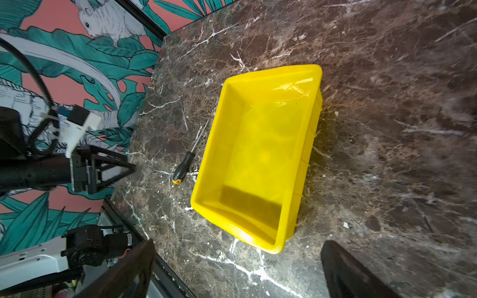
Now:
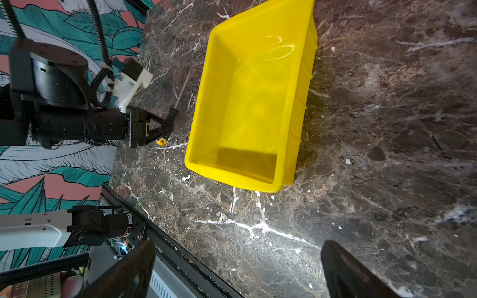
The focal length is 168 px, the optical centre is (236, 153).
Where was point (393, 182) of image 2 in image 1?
[387, 254]
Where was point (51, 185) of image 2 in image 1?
[55, 196]
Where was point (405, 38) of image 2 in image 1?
[401, 118]
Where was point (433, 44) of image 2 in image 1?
[427, 130]
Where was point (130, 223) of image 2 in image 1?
[129, 244]
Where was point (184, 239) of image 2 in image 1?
[183, 270]
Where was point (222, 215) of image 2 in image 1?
[222, 254]
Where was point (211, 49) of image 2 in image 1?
[223, 96]
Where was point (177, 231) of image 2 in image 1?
[175, 261]
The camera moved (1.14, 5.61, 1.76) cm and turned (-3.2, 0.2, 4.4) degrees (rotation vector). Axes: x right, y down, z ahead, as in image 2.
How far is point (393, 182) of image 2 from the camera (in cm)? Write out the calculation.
Same point in image 1: (387, 254)
Lens distortion: small, but non-square pixels can throw off triangulation
Depth by eye ≈ 18.3 cm
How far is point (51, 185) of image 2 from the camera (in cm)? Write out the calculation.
Same point in image 1: (55, 196)
Lens distortion: small
Corrected for the turn = (55, 196) rotated by (3.2, -0.2, -4.4) degrees = (60, 200)
Parallax in y = 200 − 185 = 15 px
Pixels from centre = 200 − 153 = 47 px
Depth = (focal length × move down − pixels from centre × move ahead) / parallax = (168 × 5.61 − 47 × 1.76) / 15 = (942.48 − 82.72) / 15 = 859.76 / 15 = 57.3 cm
